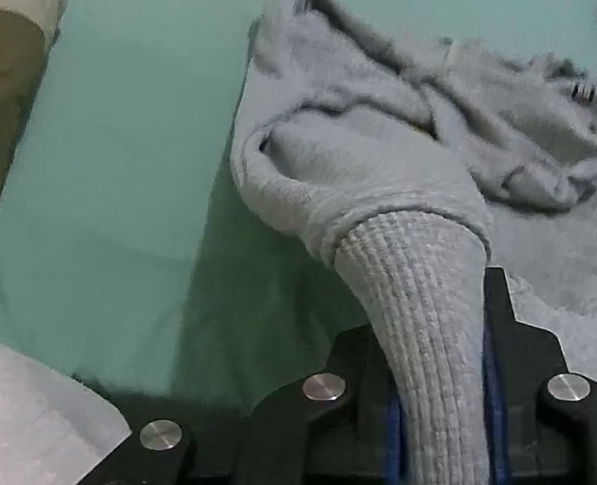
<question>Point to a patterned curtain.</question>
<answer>Can't see any patterned curtain.</answer>
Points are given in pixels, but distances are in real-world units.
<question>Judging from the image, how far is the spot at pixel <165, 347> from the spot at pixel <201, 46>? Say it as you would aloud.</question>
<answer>Thirty-three centimetres.</answer>
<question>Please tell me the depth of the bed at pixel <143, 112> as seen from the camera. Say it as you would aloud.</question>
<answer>Forty-seven centimetres.</answer>
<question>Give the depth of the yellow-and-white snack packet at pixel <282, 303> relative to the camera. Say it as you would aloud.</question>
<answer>No yellow-and-white snack packet visible.</answer>
